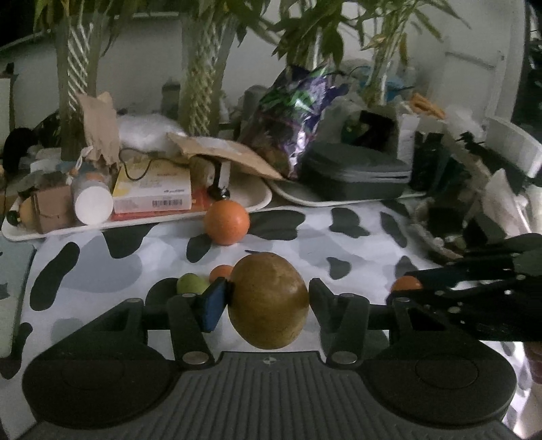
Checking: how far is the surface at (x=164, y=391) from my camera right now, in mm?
Close to 45mm.
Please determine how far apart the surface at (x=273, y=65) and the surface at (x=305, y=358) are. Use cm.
Approximately 101.2cm.
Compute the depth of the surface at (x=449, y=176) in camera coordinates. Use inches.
I'd say 18.5in.
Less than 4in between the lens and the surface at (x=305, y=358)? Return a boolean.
true
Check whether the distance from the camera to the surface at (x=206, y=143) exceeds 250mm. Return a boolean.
true
